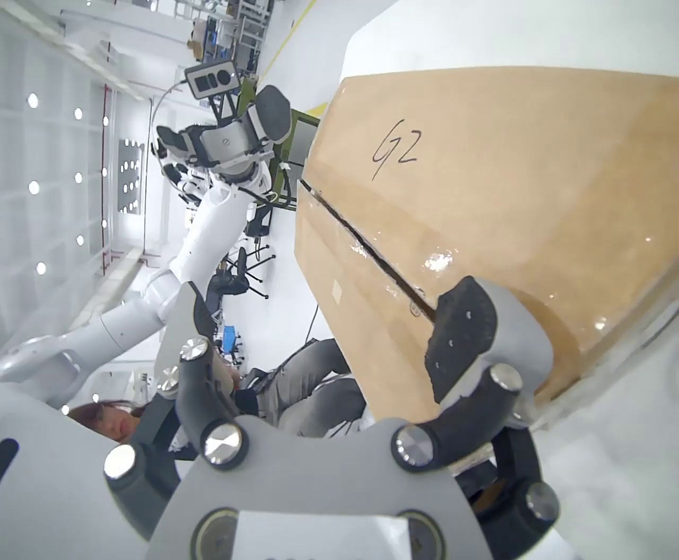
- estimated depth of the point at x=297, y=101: 2.683 meters
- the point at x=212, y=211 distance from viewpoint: 0.449 meters
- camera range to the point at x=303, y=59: 2.634 meters
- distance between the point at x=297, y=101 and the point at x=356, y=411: 3.014 meters
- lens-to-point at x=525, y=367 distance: 0.069 meters
